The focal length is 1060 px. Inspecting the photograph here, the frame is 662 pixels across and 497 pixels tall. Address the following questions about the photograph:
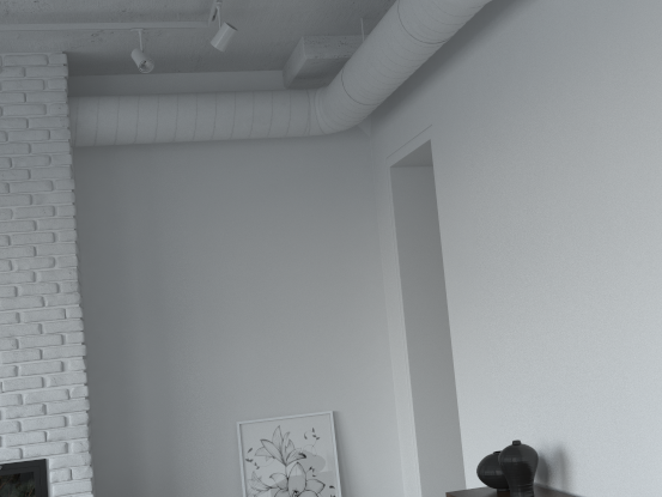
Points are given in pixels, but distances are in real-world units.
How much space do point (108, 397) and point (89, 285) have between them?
720 millimetres

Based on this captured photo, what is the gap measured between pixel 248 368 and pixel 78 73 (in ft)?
7.27

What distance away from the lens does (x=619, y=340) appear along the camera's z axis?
395 centimetres

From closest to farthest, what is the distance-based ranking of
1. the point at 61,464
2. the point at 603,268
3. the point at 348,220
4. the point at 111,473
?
the point at 603,268
the point at 61,464
the point at 111,473
the point at 348,220

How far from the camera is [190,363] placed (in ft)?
23.0

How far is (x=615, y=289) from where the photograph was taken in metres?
3.95

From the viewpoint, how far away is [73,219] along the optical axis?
20.9ft

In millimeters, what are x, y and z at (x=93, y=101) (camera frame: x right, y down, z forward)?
(-1451, -906, 6606)

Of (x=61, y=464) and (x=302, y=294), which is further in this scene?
(x=302, y=294)

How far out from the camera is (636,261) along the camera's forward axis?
3774mm

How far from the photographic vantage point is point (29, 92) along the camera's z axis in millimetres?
6396

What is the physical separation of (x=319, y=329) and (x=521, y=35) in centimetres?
310

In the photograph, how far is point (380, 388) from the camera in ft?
23.8

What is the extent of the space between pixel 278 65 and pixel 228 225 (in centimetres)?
114

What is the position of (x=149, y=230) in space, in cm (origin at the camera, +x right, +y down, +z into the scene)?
(-119, -12, 704)

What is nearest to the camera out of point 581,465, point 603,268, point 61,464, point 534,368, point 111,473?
point 603,268

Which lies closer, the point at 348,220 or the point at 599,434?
the point at 599,434

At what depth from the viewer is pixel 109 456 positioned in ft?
22.5

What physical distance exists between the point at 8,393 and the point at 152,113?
1862 mm

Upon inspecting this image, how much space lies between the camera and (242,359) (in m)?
7.08

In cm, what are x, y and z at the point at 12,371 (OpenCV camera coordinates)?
(-181, 70, 622)

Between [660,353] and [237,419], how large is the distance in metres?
3.88

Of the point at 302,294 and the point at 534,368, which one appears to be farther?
the point at 302,294
